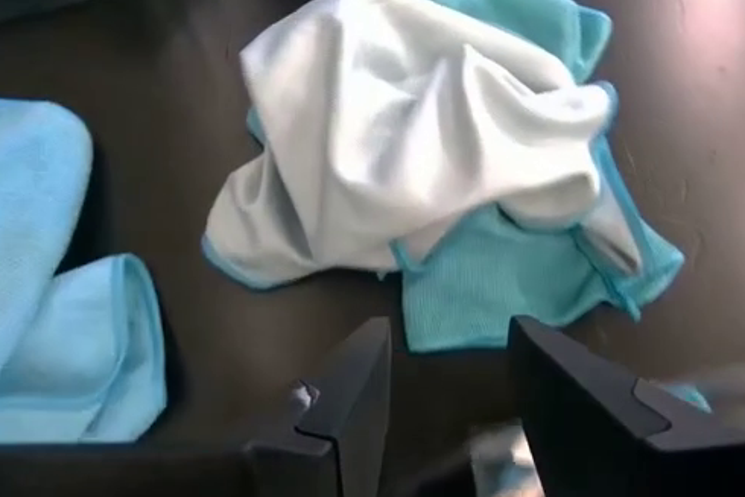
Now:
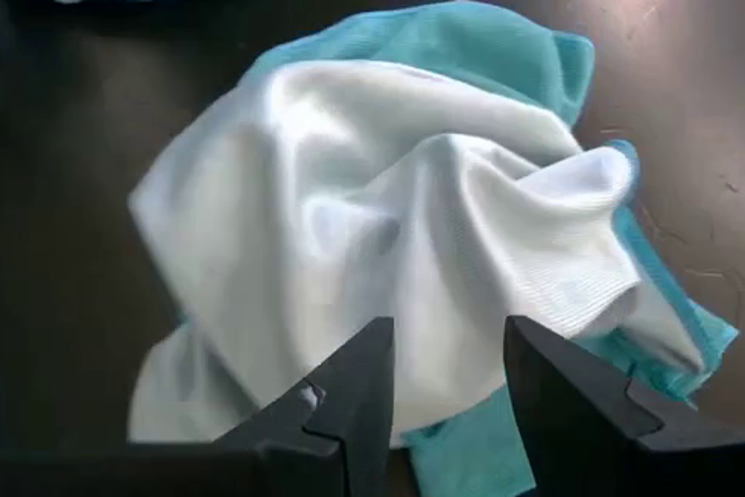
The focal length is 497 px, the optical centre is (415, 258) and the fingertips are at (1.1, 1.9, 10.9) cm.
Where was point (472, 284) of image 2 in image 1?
[461, 146]
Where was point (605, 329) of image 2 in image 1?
[565, 220]
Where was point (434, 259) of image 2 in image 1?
[436, 125]
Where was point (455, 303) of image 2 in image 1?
[446, 154]
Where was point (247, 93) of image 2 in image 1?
out of view
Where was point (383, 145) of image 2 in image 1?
[421, 57]
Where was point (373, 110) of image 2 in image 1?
[417, 29]
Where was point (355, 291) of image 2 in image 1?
[378, 136]
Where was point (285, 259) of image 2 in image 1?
[334, 107]
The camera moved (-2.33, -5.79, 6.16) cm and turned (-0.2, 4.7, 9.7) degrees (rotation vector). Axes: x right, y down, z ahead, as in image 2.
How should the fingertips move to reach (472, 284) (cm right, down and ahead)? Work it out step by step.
Same point in image 1: (461, 146)
Lens distortion: small
Corrected for the turn = (461, 146) rotated by (0.2, -4.7, -9.7) degrees = (401, 142)
Parallax in y = 142 - 284 = -142 px
Pixels from centre = 142 - 258 = -116 px
Depth = (focal length * move down - pixels from centre * move ahead) / parallax = (497 * (-5.79) - (-116) * 6.16) / (-142) = (-2877.63 - (-714.56)) / (-142) = -2163.07 / (-142) = 15.2 cm
Right of the camera = (x - centre x) * depth / focal length = (472 - 415) * 15.2 / 497 = 1.7 cm
Down from the camera = (y - centre y) * depth / focal length = (284 - 258) * 15.2 / 497 = 0.8 cm
From the fingertips = (right, down, depth) - fingertips = (1.7, 0.8, 15.2) - (1.1, 1.9, 10.9) = (0.6, -1.1, 4.3) cm
If I closed now, would that point be between the fingertips? no
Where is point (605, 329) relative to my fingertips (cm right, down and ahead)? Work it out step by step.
Same point in image 1: (565, 220)
Lens distortion: small
Corrected for the turn = (565, 220) rotated by (0.2, -4.7, -9.7) degrees = (513, 198)
Parallax in y = 198 - 329 = -131 px
Pixels from centre = 198 - 258 = -60 px
Depth = (focal length * move down - pixels from centre * move ahead) / parallax = (497 * (-5.79) - (-60) * 6.16) / (-131) = (-2877.63 - (-369.6)) / (-131) = -2508.03 / (-131) = 19.1 cm
Right of the camera = (x - centre x) * depth / focal length = (605 - 415) * 19.1 / 497 = 7.3 cm
Down from the camera = (y - centre y) * depth / focal length = (329 - 258) * 19.1 / 497 = 2.7 cm
From the fingertips = (right, down, depth) - fingertips = (7.3, 2.7, 19.1) - (1.1, 1.9, 10.9) = (6.2, 0.8, 8.2) cm
If I closed now, would that point be between the fingertips? no
